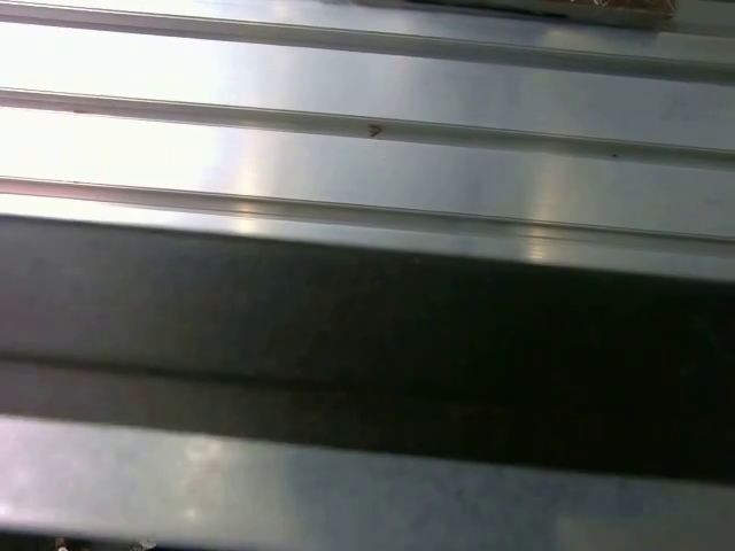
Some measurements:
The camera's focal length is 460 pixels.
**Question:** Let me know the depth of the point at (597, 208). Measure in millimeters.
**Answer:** 204 millimeters.

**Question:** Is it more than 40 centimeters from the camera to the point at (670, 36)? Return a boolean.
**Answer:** False

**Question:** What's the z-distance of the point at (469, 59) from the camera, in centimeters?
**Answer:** 20.7 centimeters.

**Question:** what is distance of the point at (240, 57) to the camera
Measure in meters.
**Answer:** 0.206 meters.

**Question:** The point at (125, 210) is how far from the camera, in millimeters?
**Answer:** 204 millimeters.

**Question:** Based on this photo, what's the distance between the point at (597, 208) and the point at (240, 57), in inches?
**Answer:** 6.9 inches.

